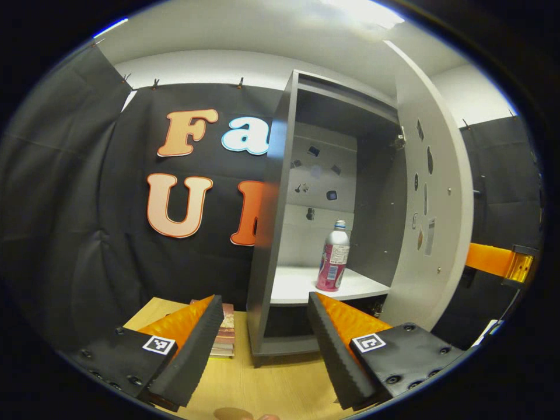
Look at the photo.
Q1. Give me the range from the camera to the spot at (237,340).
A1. about 50cm

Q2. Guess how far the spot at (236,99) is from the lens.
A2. about 79cm

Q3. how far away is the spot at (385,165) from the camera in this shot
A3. about 54cm

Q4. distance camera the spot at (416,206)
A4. about 39cm

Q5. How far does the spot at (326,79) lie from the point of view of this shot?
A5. about 38cm

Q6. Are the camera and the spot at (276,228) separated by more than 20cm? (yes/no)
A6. yes

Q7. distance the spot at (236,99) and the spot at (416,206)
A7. about 94cm

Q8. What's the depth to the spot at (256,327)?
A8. about 35cm

